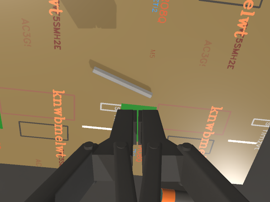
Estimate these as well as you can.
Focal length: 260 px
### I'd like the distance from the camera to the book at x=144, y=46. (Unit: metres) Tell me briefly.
The range from the camera to the book at x=144, y=46 is 0.176 m.

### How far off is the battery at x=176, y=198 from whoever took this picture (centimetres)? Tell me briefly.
The battery at x=176, y=198 has a depth from the camera of 25.2 cm.

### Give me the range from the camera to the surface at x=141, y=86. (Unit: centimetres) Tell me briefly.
Along the camera's viewing axis, the surface at x=141, y=86 is 19.2 cm out.

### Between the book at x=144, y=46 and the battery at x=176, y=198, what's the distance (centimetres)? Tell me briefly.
The distance of the book at x=144, y=46 from the battery at x=176, y=198 is about 15.6 cm.

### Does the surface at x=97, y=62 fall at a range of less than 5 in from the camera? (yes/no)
no

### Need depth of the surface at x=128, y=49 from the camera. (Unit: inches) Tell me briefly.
Relative to the camera, the surface at x=128, y=49 sits at a depth of 7.0 in.

